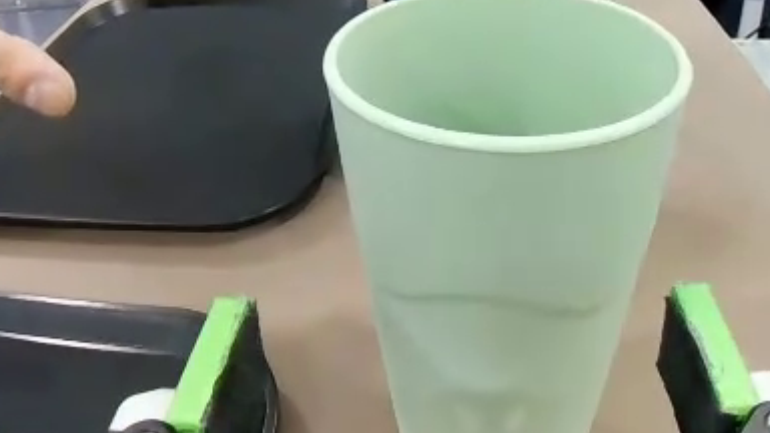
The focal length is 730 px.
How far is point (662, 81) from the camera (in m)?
0.175
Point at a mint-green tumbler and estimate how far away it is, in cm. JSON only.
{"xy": [504, 239], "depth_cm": 14.8}
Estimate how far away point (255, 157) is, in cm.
41.6
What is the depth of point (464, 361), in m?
0.173
